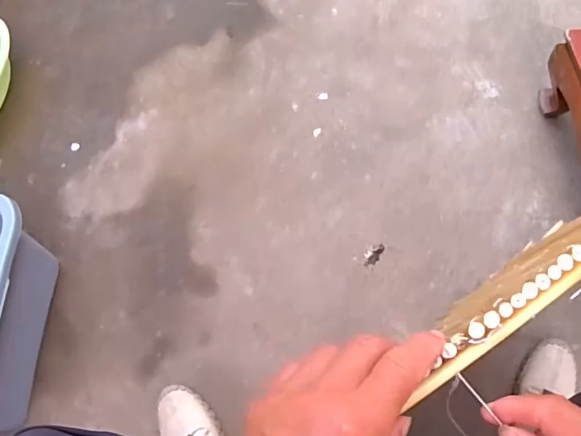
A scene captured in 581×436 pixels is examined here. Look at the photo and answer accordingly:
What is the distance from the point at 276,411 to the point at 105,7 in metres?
1.07

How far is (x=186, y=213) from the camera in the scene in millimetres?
862

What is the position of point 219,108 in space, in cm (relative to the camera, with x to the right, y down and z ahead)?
(-12.6, -19.5, 92.8)

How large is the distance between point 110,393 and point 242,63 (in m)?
0.61

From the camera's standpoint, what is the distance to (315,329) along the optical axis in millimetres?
769

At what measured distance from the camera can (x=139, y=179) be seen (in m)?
0.90

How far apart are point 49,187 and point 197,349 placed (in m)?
0.44

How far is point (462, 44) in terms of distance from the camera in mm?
897

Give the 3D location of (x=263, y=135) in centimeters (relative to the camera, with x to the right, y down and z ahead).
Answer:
(-4.7, -13.8, 89.0)

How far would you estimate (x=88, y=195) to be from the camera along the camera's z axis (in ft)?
3.01

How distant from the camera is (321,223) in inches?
32.47

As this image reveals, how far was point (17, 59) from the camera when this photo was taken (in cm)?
108.5

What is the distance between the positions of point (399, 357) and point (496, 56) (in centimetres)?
80.2

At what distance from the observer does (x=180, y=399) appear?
0.72 metres

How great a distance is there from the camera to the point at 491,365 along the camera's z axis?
71.0 centimetres

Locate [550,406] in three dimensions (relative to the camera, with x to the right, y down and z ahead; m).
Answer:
(0.127, 0.089, 0.227)
